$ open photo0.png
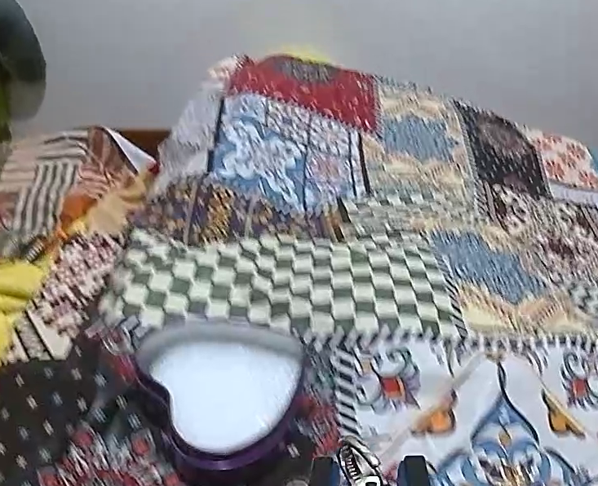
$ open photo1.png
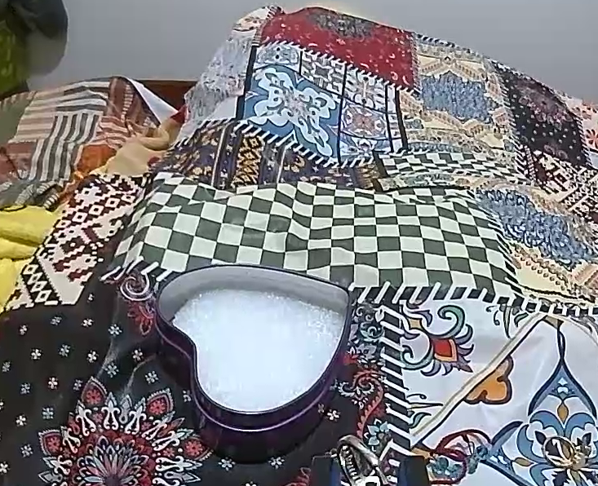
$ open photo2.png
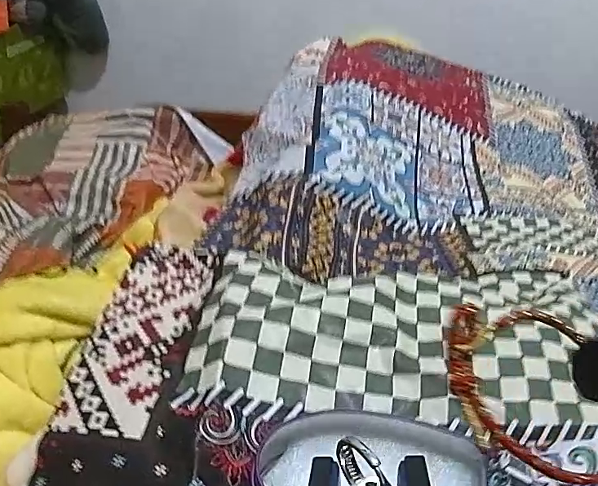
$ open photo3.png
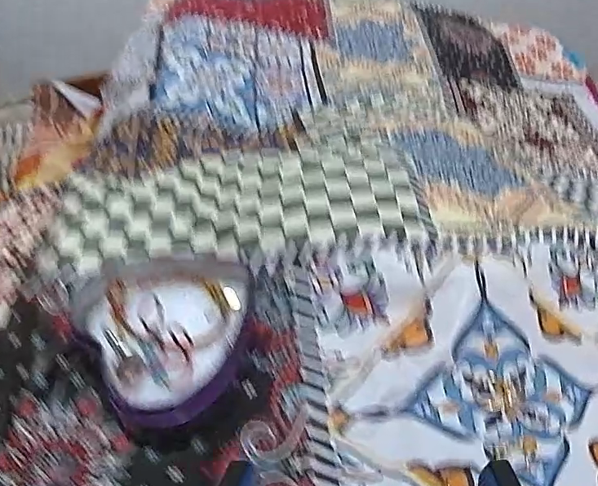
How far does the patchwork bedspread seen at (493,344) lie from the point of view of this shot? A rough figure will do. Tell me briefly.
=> 10 inches.
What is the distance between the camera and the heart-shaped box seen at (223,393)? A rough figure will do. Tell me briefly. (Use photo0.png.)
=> Roughly 10 inches from the viewpoint.
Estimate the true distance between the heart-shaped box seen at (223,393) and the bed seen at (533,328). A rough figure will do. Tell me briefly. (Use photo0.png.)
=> Around 9 inches.
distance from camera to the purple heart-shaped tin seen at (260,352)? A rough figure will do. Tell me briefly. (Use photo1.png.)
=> 9 inches or so.
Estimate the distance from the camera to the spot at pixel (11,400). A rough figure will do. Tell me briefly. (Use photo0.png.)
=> Roughly 11 inches from the viewpoint.
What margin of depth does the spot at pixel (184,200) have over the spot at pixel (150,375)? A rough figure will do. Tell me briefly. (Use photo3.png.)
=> The spot at pixel (184,200) is 4 inches farther back.
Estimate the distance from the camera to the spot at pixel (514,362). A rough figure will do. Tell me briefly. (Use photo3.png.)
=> I'd say 10 inches.
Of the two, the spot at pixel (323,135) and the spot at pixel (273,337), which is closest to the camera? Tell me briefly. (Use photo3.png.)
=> The spot at pixel (273,337) is the nearer one.
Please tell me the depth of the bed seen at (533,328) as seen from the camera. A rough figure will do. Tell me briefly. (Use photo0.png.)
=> The bed seen at (533,328) sits about 14 inches away.
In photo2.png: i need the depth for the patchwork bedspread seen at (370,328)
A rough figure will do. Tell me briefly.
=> The depth is 11 inches.
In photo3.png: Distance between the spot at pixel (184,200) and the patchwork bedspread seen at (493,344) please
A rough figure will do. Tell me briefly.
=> About 9 inches, straight-line.
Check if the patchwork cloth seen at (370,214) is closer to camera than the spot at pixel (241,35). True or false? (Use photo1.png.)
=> true
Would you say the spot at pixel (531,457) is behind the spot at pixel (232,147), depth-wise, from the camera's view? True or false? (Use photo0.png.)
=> false
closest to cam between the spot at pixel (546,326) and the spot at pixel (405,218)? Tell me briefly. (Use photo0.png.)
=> the spot at pixel (546,326)
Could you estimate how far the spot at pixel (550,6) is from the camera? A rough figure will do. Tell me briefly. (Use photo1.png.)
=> About 50 inches from the camera.
